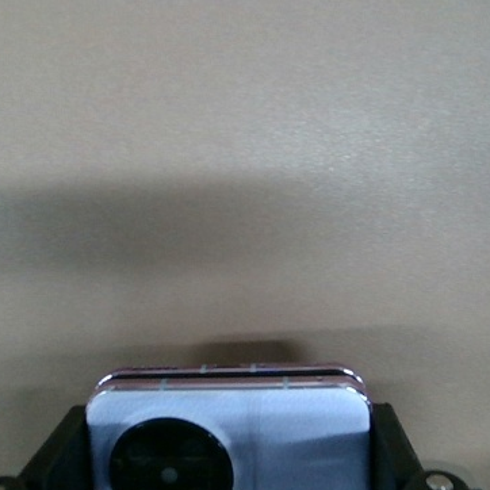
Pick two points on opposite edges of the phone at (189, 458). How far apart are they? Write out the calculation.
Physical span ≈ 6.9 cm
Edge pixels: (92, 458), (368, 458)
Apparent span = 368 - 92 = 276 px
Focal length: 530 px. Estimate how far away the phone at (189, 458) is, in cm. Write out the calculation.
Distance from the camera = focal length * physical span / apparent span = 530 * 6.9 / 276 = 13.2 cm
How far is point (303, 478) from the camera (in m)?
0.128
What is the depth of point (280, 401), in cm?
12.6
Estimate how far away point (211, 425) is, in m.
0.127
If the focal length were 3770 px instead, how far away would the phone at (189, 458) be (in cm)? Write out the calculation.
Distance from the camera = focal length * physical span / apparent span = 3770 * 6.9 / 276 = 94.2 cm
